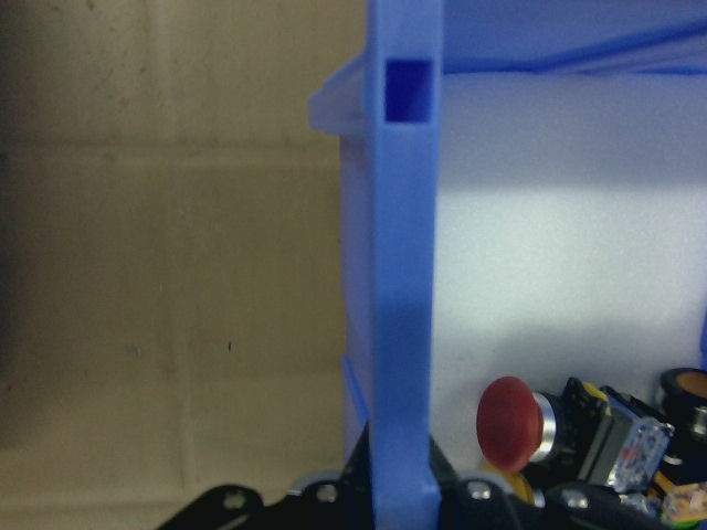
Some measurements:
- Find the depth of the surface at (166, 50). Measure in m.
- 0.294 meters
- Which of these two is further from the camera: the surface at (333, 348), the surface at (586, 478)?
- the surface at (333, 348)
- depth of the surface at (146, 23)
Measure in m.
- 0.289 meters
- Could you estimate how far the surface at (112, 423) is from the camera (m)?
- 0.349 meters
